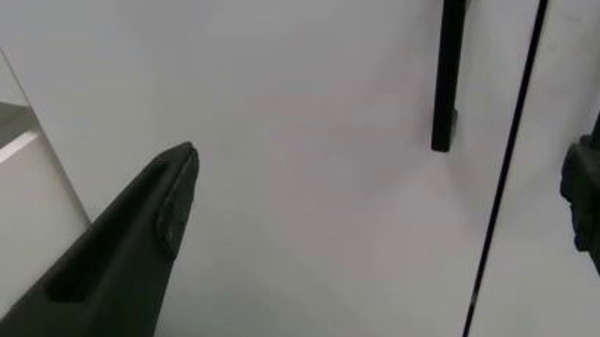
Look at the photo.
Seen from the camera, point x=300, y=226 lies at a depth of 36 centimetres.
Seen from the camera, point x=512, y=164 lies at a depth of 25 centimetres.
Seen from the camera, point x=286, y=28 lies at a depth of 26 centimetres.
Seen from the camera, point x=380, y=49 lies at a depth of 24 centimetres.
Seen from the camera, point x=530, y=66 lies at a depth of 21 centimetres.
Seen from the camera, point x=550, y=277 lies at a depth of 29 centimetres.
